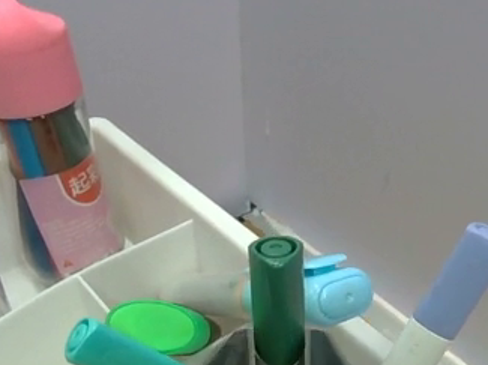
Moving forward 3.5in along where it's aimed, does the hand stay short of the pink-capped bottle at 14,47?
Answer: yes
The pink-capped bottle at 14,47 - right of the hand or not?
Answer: no
